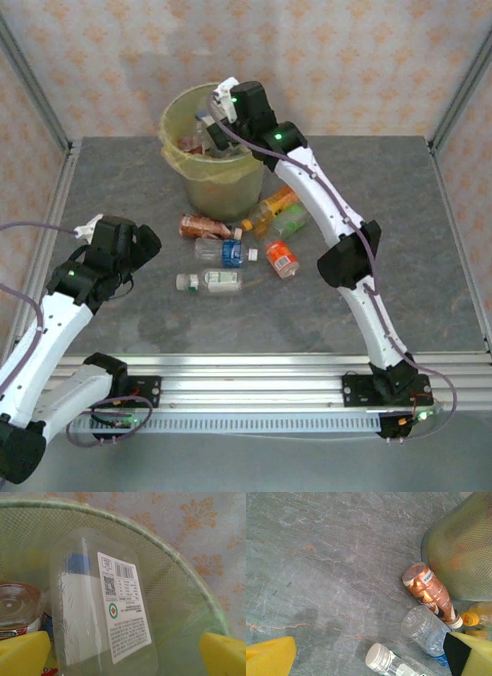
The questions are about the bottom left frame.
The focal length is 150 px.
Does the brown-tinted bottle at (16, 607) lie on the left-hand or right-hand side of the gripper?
Left, judging by the image.
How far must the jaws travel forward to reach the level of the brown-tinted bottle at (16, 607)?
About 63 mm.
